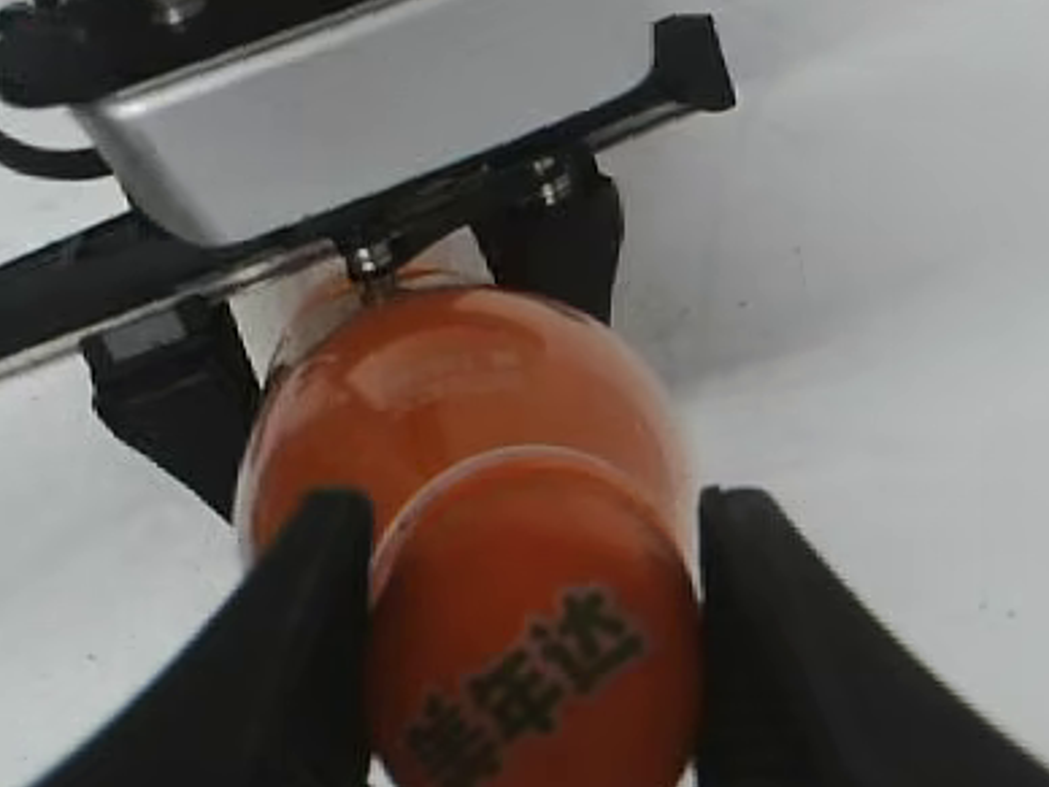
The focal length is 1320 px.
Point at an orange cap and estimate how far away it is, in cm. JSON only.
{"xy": [536, 634], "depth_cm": 10.4}
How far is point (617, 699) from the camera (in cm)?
10.3
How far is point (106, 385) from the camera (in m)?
0.24
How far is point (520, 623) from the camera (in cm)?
10.4
